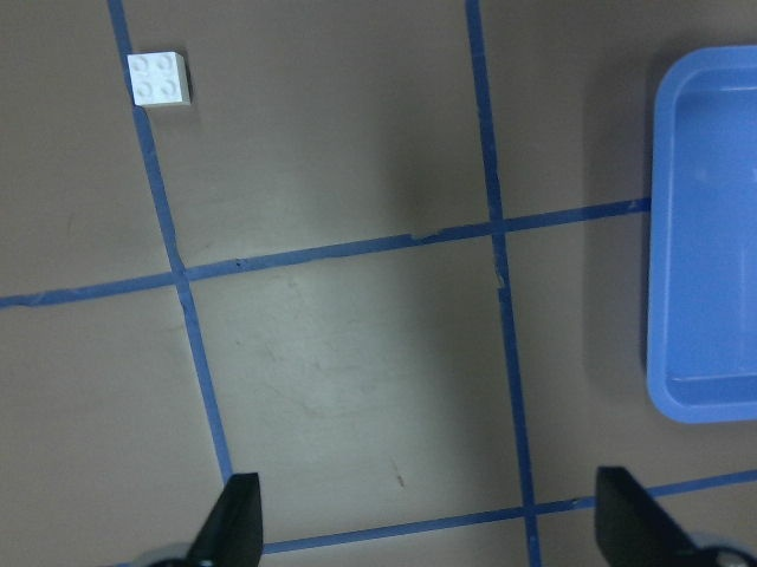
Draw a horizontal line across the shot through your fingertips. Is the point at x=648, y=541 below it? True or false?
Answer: True.
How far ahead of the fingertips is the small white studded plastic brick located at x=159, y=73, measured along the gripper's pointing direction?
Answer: 22.7 cm ahead.
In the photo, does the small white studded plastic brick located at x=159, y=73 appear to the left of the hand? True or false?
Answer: True
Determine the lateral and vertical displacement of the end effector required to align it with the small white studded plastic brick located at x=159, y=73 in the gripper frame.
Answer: You'd move 16.3 cm to the left and 17.5 cm up.
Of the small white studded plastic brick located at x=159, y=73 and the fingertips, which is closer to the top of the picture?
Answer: The small white studded plastic brick located at x=159, y=73 is nearer the top of the picture than the fingertips.
